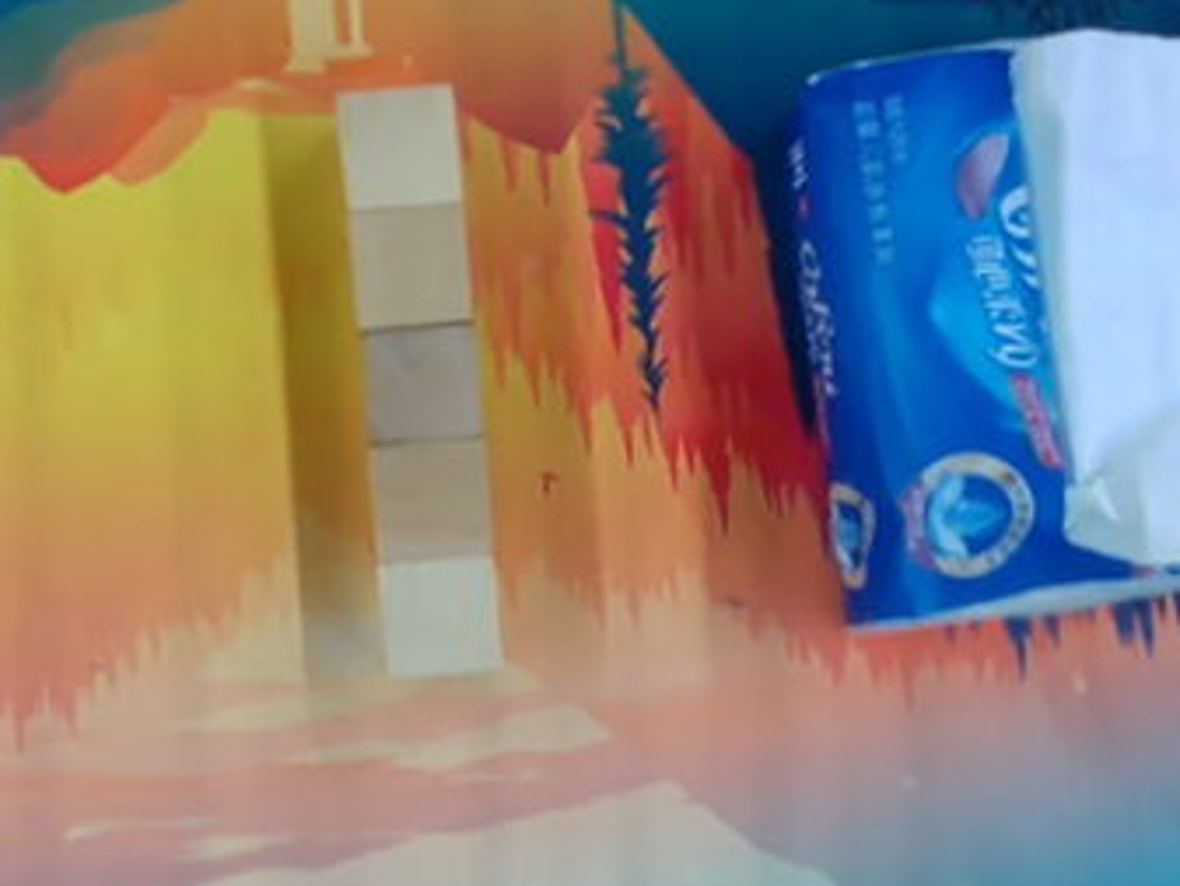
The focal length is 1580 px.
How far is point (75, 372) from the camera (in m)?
0.42
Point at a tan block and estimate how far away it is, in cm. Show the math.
Pixel: (407, 243)
Endpoints: (354, 272), (469, 262)
Size in the image = √((469 - 354)² + (272 - 262)²) = 115 px
Actual size ≈ 2.9 cm
Depth = focal length · actual size / size in the image = 1580 · 2.9 / 115 = 39.8 cm
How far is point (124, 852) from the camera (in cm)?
42.0
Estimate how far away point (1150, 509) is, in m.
0.38
